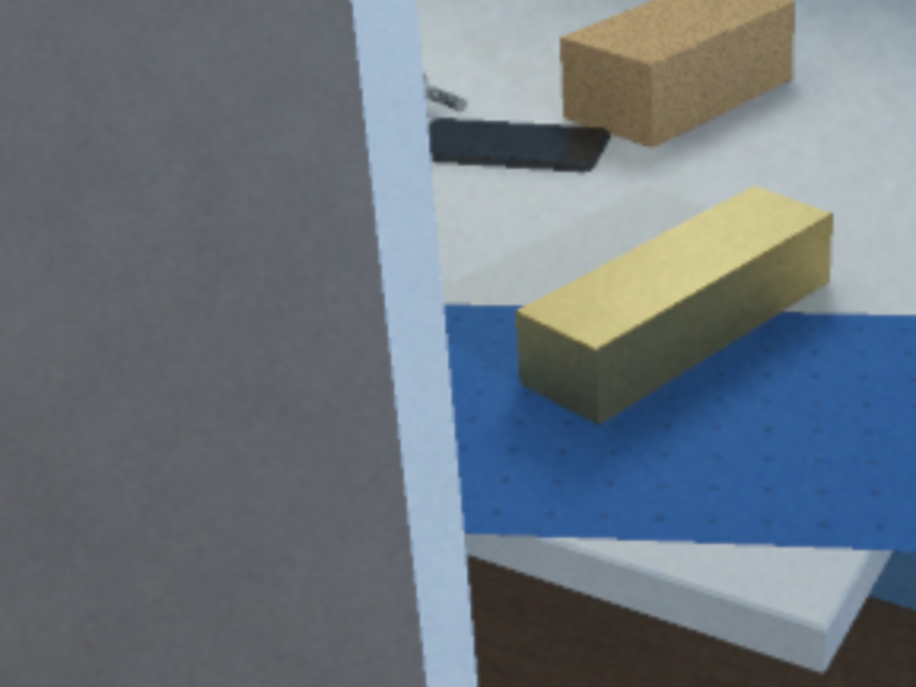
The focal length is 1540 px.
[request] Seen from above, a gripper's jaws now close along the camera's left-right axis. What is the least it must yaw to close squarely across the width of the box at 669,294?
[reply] 51 degrees
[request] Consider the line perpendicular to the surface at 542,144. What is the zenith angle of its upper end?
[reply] 1 degree
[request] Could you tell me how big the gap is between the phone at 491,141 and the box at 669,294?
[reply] 17.5 cm
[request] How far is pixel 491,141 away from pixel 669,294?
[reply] 35.0 cm
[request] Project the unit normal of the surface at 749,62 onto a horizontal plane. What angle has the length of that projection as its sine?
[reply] 90 degrees
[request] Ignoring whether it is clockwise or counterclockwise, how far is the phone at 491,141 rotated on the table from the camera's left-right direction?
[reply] 17 degrees
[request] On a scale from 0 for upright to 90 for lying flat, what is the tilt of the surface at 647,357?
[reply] 0 degrees
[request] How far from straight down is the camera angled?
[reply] 59 degrees
